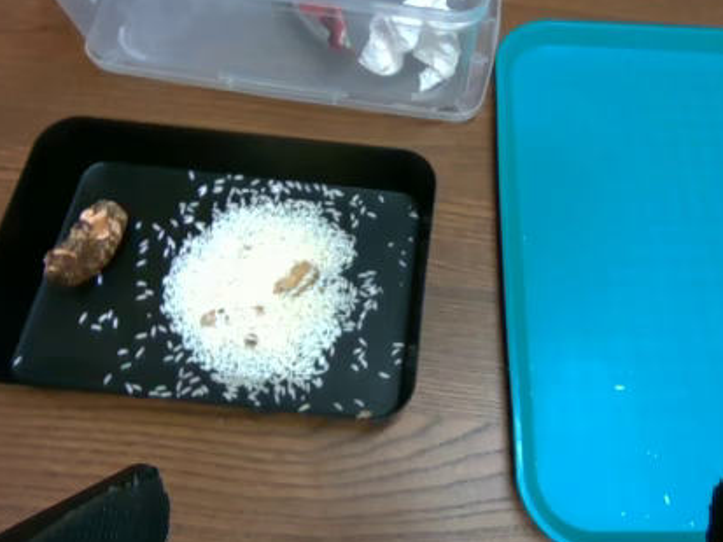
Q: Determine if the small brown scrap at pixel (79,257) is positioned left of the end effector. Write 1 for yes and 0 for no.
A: 1
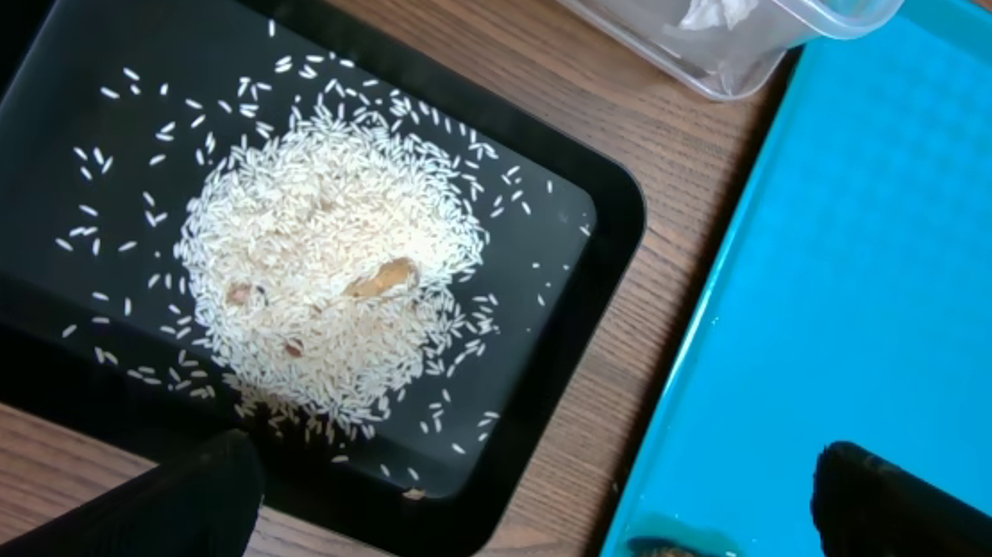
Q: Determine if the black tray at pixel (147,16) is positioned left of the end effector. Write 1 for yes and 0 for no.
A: 1
